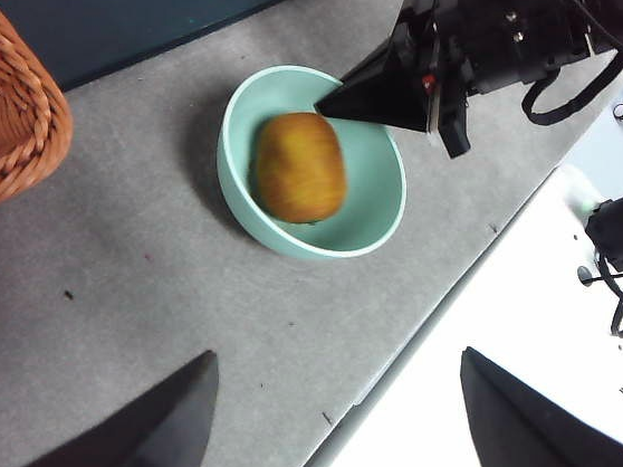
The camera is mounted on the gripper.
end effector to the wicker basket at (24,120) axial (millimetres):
122
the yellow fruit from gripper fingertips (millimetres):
192
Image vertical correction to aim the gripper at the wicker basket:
up
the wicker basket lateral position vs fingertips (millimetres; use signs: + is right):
-140
